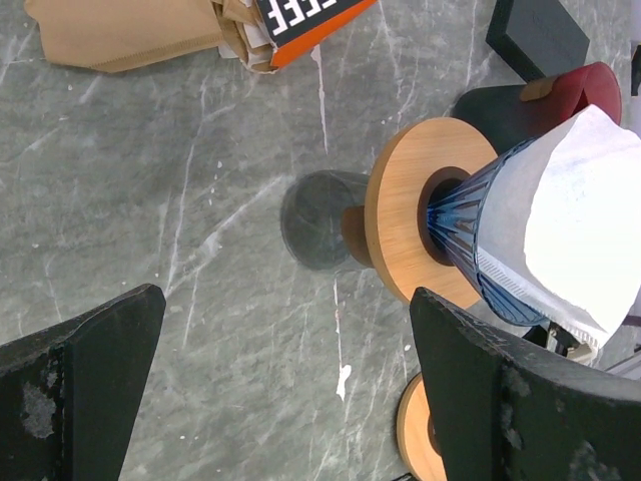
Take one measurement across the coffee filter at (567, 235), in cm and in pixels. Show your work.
Real span ~ 9.0 cm
Opposite edges: (523, 302), (634, 134)
Span in the image = sqrt((634 - 523)**2 + (302 - 134)**2) = 201 px
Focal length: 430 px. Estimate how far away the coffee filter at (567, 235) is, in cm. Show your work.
Distance from the camera = focal length * real span / span in the image = 430 * 9.0 / 201 = 19.3 cm
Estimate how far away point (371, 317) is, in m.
0.419
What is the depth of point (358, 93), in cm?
40.2
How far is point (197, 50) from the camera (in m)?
0.323
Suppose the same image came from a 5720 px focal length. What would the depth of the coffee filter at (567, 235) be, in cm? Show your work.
Distance from the camera = focal length * real span / span in the image = 5720 * 9.0 / 201 = 256.1 cm
